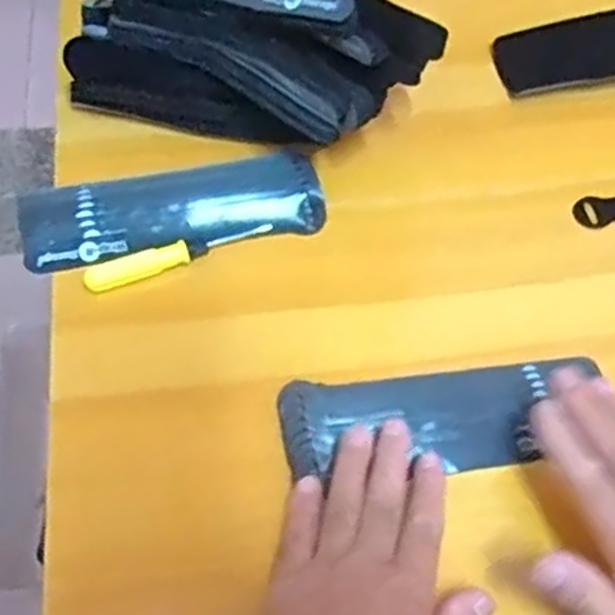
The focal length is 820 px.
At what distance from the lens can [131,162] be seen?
23.34 inches

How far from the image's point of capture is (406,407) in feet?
1.640

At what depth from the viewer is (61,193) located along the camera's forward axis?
56.1cm

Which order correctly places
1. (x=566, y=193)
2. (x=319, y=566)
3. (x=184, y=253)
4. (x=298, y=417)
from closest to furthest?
(x=319, y=566), (x=298, y=417), (x=184, y=253), (x=566, y=193)

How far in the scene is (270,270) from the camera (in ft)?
1.832

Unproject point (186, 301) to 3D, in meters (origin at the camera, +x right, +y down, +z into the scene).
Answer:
(-0.079, -0.004, 0.536)

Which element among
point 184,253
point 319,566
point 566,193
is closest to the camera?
point 319,566

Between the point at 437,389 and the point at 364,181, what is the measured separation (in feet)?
0.576

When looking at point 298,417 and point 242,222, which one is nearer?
point 298,417

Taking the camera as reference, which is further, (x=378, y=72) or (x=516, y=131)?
(x=516, y=131)

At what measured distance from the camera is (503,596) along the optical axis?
17.46 inches

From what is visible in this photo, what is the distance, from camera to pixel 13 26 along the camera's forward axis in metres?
1.595

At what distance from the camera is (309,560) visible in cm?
41.6

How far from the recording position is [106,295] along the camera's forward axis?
0.524m

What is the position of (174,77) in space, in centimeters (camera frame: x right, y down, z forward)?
(-9.6, -16.6, 59.2)

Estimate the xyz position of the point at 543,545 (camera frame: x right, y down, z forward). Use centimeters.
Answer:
(13.3, 13.3, 45.7)

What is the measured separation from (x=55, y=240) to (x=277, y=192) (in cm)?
15.2

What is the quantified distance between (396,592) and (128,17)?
1.417 feet

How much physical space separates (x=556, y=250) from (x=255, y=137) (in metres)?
0.229

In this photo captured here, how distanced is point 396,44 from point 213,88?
0.133 metres

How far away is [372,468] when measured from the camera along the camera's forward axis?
17.54 inches

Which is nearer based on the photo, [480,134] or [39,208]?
[39,208]

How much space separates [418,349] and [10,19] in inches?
54.90
